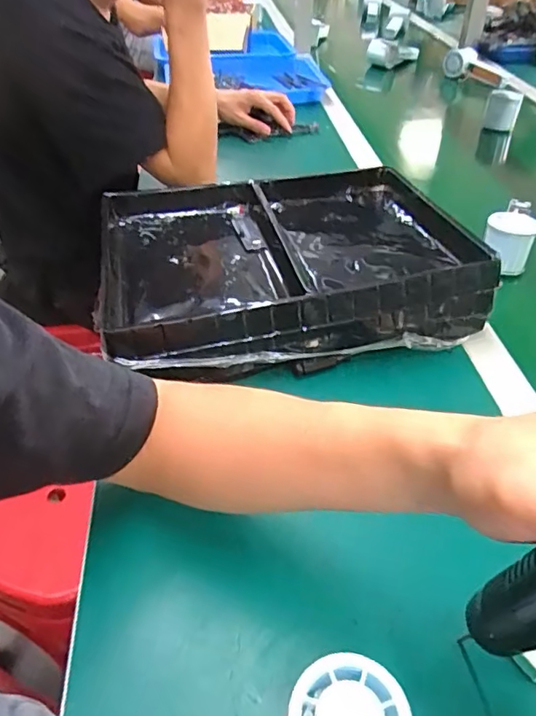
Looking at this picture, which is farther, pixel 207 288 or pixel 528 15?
pixel 528 15

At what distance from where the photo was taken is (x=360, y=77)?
55.81 inches

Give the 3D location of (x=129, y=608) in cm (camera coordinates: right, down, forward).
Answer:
(-9.0, 16.3, 35.7)

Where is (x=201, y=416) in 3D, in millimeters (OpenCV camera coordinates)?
(-42, 37, 350)

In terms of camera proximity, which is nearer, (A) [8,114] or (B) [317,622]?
(B) [317,622]

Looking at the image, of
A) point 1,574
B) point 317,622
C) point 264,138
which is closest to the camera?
point 317,622

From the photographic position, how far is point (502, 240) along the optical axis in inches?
25.05

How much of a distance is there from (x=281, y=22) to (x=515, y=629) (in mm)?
1959

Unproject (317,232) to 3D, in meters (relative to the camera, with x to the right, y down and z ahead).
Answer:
(0.058, -0.146, 0.643)

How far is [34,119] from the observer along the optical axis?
712 millimetres

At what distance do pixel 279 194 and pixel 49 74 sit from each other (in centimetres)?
32.0

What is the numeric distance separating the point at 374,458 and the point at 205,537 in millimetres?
184

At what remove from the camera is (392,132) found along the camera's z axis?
1475 millimetres

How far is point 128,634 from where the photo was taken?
1.134 ft

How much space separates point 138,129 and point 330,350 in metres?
0.409

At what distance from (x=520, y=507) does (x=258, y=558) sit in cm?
25.2

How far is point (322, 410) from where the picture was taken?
0.997 feet

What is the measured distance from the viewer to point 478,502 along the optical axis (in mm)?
190

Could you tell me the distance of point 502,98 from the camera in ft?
3.463

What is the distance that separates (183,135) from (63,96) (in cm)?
15.2

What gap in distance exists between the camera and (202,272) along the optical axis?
1.913ft

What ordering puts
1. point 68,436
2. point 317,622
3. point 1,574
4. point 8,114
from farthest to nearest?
point 8,114
point 1,574
point 317,622
point 68,436
